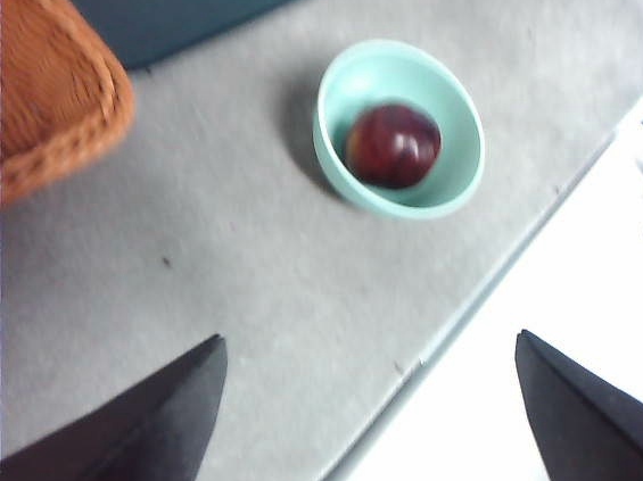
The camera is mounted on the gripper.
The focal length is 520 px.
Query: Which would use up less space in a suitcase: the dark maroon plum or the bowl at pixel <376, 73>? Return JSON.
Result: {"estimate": "the dark maroon plum"}
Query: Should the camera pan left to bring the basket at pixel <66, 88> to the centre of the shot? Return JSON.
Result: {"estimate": "yes"}
